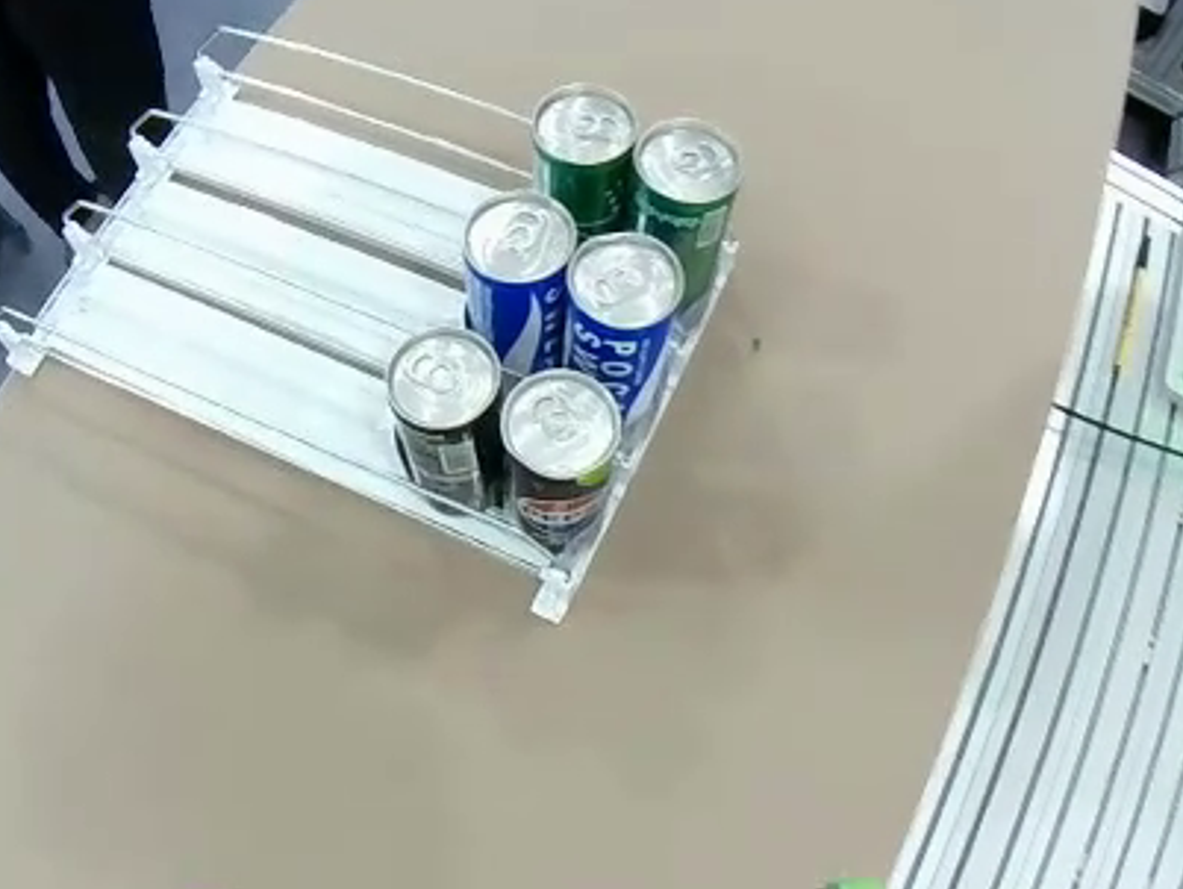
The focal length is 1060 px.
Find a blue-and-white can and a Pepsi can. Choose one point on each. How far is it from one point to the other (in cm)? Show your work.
Blue-and-white can: at (628, 278), depth ≈ 45.8 cm
Pepsi can: at (522, 239), depth ≈ 46.4 cm
Difference across the image ≈ 5.1 cm
Depth difference = 46.4 − 45.8 = 0.6 cm
Distance = √(difference across the image² + depth difference²) = √(5.1² + 0.6²) = 5.1 cm
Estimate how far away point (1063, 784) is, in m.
0.666
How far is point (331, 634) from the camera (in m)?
0.558
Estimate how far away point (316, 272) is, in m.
0.614
